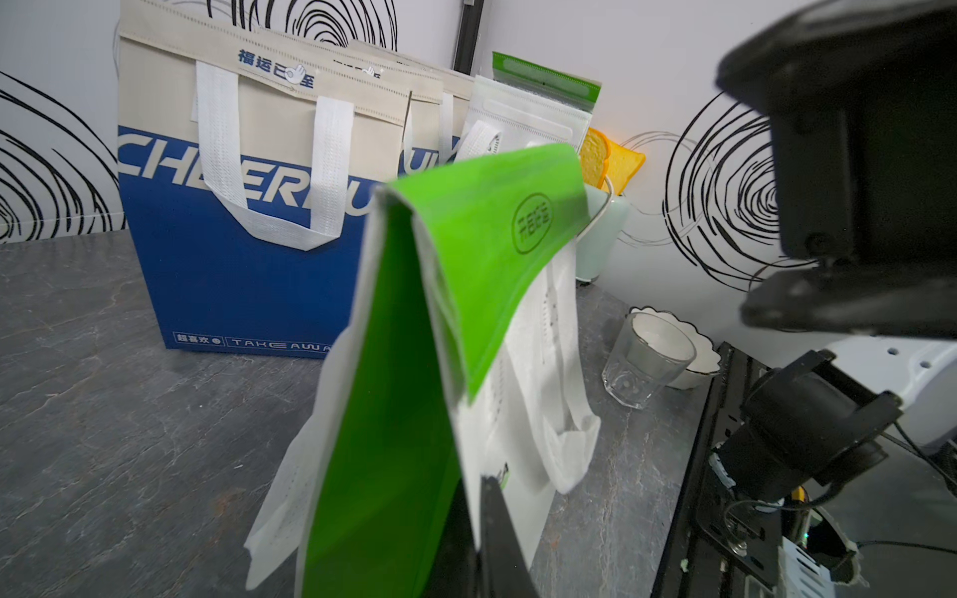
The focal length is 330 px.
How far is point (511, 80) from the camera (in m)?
0.35
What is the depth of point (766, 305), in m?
0.08
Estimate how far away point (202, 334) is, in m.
0.32
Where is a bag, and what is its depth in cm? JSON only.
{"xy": [247, 252], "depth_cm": 27.9}
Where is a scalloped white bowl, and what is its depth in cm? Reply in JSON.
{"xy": [709, 370], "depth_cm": 45.3}
